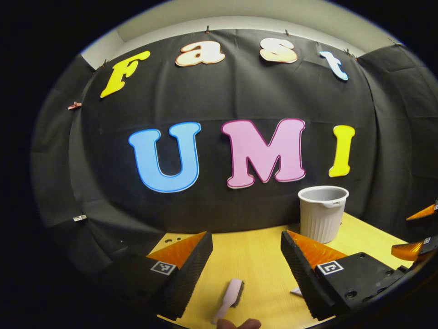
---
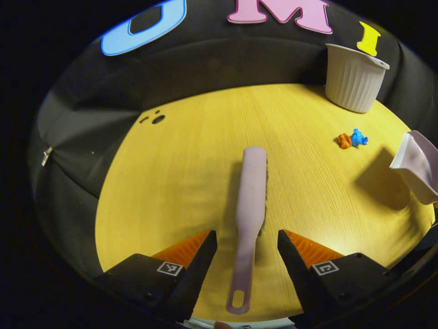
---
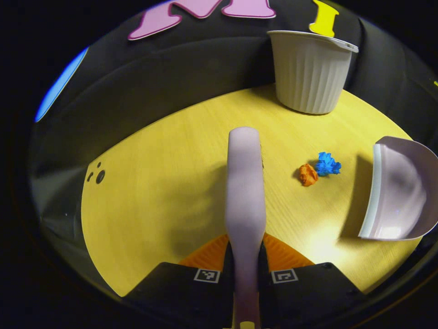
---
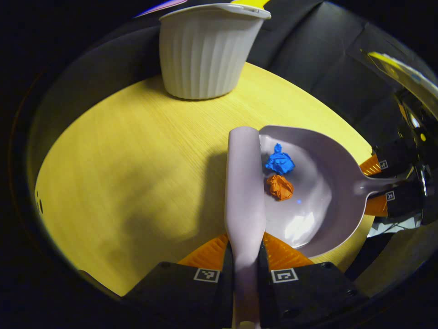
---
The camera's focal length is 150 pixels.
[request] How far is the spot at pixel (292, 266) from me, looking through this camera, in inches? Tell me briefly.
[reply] Roughly 3 inches.
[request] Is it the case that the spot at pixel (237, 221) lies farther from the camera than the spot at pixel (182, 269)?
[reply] Yes.
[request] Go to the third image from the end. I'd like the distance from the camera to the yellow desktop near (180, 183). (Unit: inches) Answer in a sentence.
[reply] The yellow desktop near (180, 183) sits about 10 inches away.
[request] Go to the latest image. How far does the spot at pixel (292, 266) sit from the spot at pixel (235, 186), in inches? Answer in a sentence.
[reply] I'd say 4 inches.
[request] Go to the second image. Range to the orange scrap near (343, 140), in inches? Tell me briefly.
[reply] About 8 inches.
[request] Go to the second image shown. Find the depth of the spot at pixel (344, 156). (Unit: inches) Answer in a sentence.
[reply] It's about 8 inches away.
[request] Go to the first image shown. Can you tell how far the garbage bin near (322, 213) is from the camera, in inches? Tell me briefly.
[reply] 16 inches, roughly.
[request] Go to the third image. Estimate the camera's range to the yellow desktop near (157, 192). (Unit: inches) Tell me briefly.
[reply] Maybe 10 inches.
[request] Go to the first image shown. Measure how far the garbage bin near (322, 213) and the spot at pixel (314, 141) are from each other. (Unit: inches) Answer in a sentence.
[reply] That's roughly 14 inches.
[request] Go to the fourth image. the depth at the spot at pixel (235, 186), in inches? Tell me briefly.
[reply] 5 inches or so.
